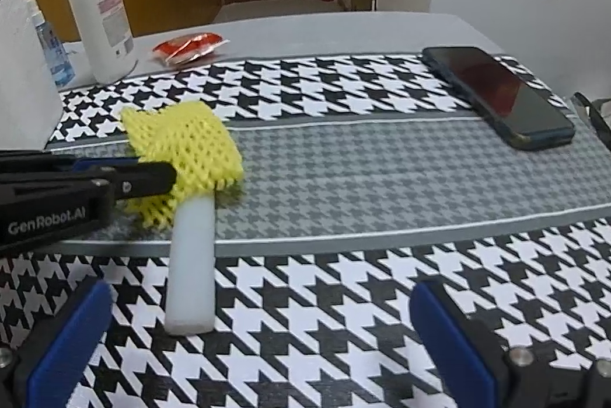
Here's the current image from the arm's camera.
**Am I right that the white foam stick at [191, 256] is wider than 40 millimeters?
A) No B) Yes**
A)

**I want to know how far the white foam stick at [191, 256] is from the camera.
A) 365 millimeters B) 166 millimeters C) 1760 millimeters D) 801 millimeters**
B)

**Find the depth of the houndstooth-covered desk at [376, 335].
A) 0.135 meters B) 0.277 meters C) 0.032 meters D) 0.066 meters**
A)

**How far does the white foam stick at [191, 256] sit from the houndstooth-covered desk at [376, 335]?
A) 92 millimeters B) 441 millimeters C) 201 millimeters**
A)

